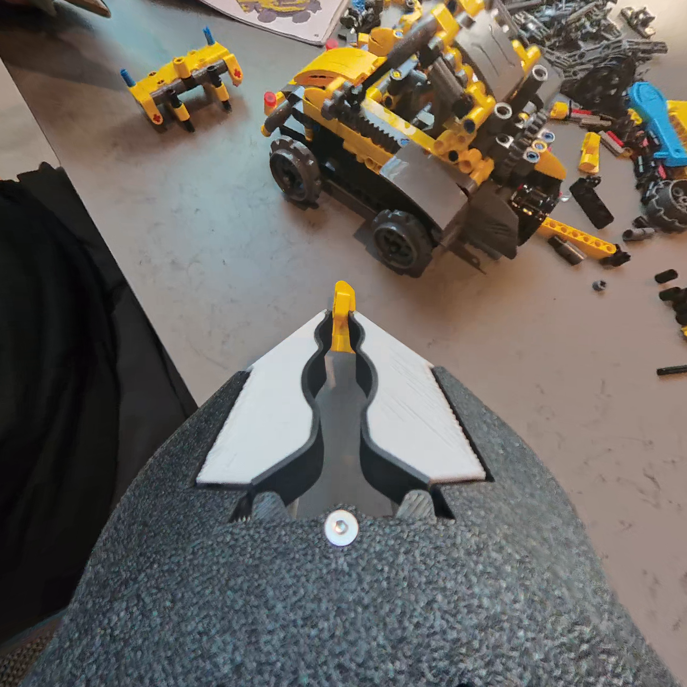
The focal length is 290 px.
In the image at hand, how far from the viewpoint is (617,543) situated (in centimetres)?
15.6

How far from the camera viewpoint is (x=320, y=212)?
0.20m

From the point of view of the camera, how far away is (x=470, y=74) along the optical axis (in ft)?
0.41

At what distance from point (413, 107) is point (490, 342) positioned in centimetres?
14.0

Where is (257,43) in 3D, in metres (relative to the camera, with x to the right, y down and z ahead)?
(-0.071, -0.246, 0.236)

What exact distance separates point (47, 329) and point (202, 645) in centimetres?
25.4

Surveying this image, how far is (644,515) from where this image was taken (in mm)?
161

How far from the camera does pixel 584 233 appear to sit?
197 mm

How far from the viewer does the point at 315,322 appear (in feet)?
0.41

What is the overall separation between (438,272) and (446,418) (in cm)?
13.8

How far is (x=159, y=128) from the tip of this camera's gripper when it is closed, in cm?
20.3

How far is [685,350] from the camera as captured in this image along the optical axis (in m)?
0.19

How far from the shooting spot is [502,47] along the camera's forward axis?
0.416ft

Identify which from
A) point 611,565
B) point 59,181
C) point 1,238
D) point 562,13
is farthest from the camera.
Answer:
point 59,181

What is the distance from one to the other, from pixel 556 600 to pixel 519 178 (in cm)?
17.5

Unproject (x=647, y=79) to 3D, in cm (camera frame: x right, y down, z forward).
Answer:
(26.2, -22.8, 24.9)

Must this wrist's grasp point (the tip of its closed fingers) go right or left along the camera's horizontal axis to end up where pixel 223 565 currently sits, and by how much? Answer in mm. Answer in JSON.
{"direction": "left", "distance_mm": 19}

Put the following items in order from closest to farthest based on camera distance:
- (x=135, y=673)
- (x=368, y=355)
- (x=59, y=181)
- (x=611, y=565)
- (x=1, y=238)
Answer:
(x=135, y=673) < (x=368, y=355) < (x=611, y=565) < (x=1, y=238) < (x=59, y=181)

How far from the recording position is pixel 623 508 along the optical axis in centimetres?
16.1

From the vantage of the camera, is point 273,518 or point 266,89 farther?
point 266,89

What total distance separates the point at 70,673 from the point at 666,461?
0.857 feet

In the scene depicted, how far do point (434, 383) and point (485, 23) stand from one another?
0.16m

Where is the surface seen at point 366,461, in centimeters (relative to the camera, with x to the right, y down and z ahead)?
(0.6, 3.1, 7.6)

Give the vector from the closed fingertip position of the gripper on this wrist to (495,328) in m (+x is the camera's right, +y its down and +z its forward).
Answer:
(0.098, 0.004, 0.032)

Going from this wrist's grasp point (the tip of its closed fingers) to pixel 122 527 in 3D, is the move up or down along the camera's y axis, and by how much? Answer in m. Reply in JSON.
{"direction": "down", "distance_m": 0.049}

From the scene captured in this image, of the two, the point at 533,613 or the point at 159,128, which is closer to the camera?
the point at 533,613

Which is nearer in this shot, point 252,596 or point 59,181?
point 252,596
